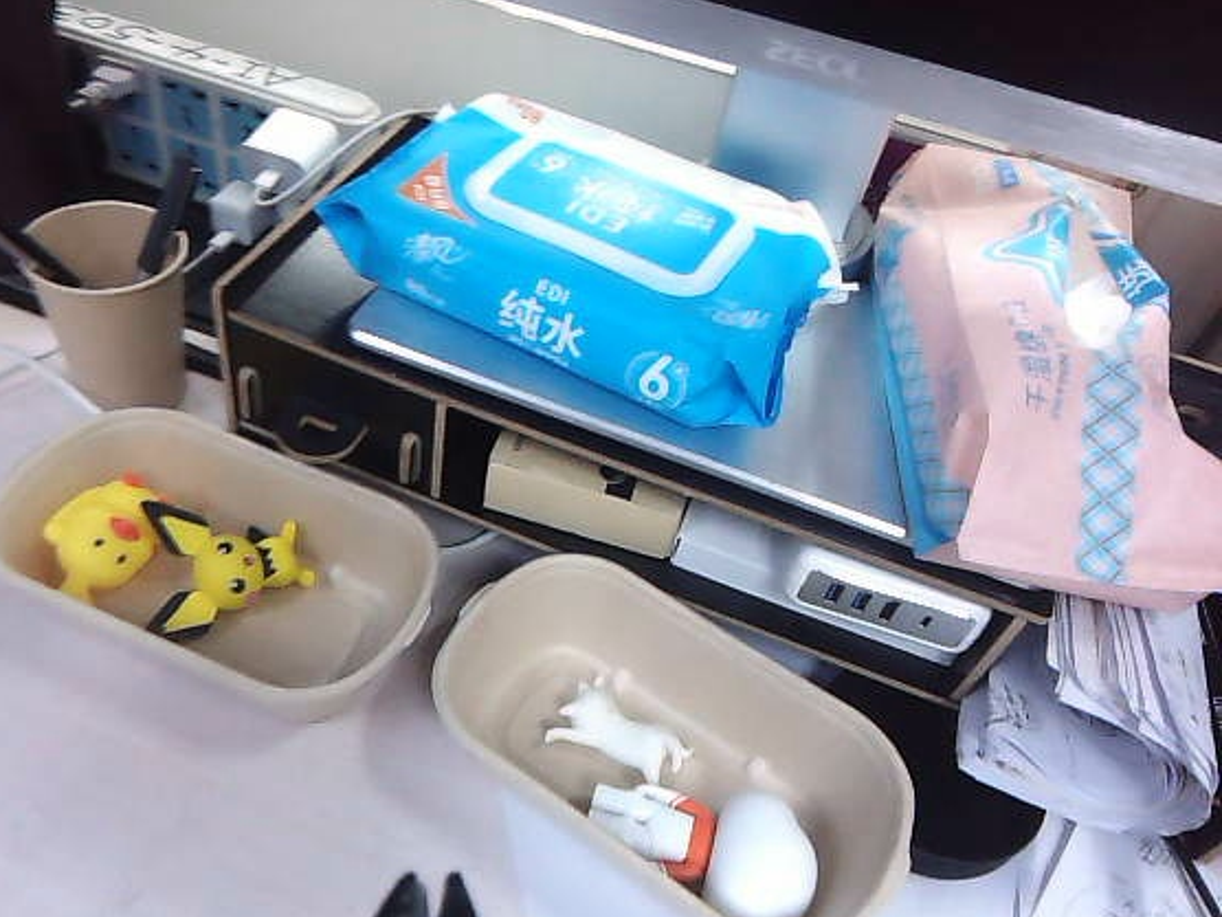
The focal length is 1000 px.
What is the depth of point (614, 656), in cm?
45.8
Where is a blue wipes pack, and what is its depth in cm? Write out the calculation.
Location: (634, 264)
Edge pixels: (393, 153), (792, 334)
Span in pixels = sqrt((792 - 393)^2 + (334 - 153)^2) = 438 px
Real span ≈ 18.8 cm
Distance = focal length * real span / span in pixels = 1000 * 18.8 / 438 = 42.9 cm
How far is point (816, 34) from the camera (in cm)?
37.8
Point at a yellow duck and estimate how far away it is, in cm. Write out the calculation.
Location: (102, 535)
Edge pixels: (83, 494), (128, 579)
Span in pixels = sqrt((128 - 83)^2 + (579 - 494)^2) = 96 px
Real span ≈ 4.3 cm
Distance = focal length * real span / span in pixels = 1000 * 4.3 / 96 = 44.8 cm
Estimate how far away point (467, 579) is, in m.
0.49
